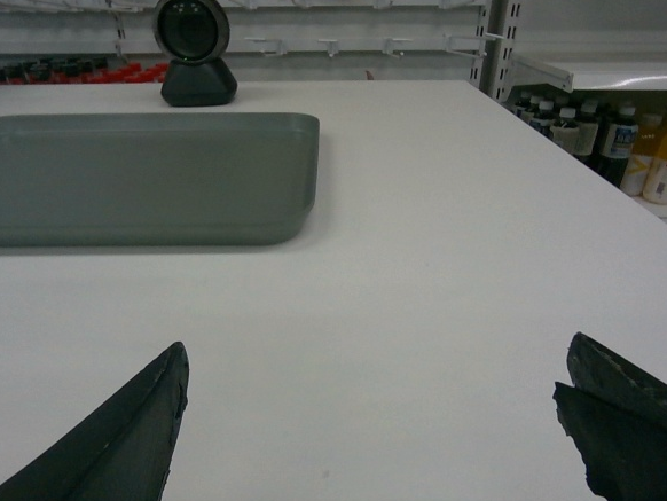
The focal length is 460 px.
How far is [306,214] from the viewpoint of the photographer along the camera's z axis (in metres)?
0.288

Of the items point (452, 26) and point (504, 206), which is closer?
point (504, 206)

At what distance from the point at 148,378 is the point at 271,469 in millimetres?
87

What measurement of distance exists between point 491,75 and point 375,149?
3.118ft

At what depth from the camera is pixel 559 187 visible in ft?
1.216

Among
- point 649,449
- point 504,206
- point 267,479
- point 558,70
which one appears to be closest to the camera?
point 649,449

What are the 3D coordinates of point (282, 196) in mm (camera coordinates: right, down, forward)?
(-40, -42, 351)

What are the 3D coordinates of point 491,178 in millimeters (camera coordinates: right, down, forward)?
(132, -61, 388)

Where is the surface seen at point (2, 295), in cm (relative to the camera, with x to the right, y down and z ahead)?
(-17.6, 2.4, 24.1)

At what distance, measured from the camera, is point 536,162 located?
41.9 centimetres

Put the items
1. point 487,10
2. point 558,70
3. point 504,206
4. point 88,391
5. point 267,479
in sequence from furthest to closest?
point 487,10, point 558,70, point 504,206, point 88,391, point 267,479

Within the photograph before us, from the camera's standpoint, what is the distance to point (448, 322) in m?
0.222

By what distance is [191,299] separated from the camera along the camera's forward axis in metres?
0.238

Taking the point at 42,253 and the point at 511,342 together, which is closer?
the point at 511,342

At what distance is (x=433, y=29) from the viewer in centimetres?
116.1

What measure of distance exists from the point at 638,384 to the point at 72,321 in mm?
230

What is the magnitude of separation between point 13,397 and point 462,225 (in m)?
0.264

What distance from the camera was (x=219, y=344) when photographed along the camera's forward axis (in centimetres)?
20.7

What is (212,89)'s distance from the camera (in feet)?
1.938

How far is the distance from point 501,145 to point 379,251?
25.5 centimetres

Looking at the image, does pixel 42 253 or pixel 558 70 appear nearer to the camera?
pixel 42 253

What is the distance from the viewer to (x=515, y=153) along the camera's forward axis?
442 mm

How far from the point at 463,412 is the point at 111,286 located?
19.1 centimetres
